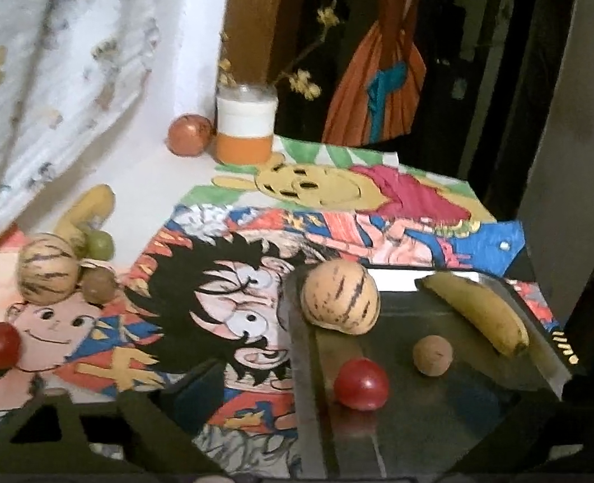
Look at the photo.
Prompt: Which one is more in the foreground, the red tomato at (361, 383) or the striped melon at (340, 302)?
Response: The red tomato

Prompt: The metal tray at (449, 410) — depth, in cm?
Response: 23.3cm

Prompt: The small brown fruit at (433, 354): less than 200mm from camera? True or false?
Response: False

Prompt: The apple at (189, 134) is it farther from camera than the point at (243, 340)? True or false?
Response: True

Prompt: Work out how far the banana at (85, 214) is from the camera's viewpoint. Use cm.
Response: 35.4cm

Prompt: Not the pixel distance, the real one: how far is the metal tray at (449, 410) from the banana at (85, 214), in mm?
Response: 343mm

